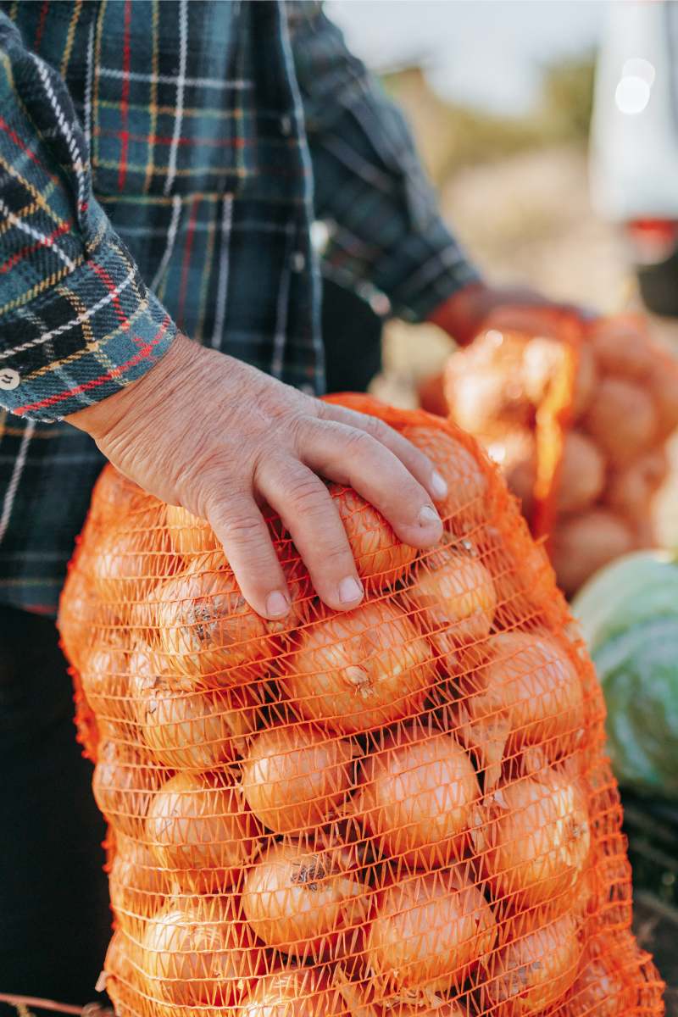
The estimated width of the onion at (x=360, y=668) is 77 mm.
